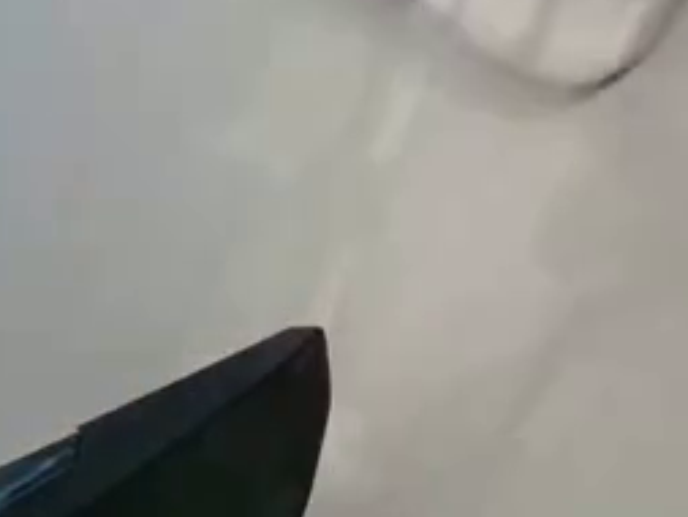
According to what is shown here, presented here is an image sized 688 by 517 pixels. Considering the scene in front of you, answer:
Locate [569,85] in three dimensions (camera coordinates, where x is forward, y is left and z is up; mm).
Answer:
(326, -86, 66)

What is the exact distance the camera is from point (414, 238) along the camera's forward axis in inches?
13.86

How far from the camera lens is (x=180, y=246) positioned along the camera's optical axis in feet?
1.259

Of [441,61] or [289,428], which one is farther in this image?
[441,61]

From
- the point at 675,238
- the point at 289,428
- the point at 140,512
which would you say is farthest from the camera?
the point at 675,238

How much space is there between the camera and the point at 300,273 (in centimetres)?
36.9

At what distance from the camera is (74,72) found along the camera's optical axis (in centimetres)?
39.1

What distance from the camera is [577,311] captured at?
33.4 centimetres

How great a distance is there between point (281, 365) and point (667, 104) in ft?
0.860

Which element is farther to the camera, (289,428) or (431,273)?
(431,273)

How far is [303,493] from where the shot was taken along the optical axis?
0.345ft

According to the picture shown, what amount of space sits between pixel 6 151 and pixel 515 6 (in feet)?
0.727

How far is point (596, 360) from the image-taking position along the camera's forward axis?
334 mm

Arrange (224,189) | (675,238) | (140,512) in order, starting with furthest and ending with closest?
(224,189)
(675,238)
(140,512)

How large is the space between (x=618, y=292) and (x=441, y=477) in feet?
0.341

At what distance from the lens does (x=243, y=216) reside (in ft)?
1.227

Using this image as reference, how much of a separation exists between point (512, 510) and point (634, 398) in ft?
0.221

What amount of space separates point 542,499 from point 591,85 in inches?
6.48

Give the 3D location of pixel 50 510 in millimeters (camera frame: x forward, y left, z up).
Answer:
(70, 20, -18)

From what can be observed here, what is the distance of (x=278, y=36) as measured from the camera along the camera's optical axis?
361mm

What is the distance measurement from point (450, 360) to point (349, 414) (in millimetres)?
48

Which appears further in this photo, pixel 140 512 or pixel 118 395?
pixel 118 395

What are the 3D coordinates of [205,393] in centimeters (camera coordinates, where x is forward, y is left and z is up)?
(9.1, 1.3, -1.3)
